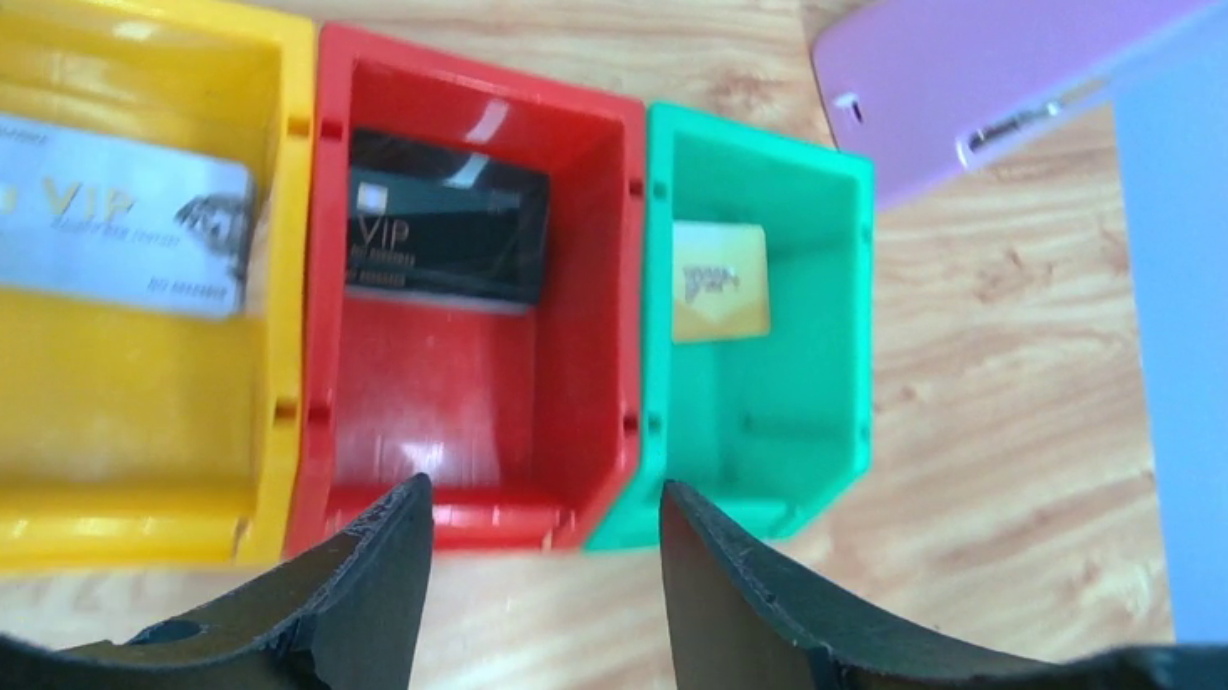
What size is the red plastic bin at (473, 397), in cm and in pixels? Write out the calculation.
True size ~ 17.6 cm
Edge pixels: (459, 547), (490, 66)
Size in the image = sqrt((490 - 459)**2 + (547 - 66)**2) = 482 px
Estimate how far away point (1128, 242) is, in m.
0.558
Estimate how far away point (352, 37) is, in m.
0.229
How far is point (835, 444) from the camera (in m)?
0.330
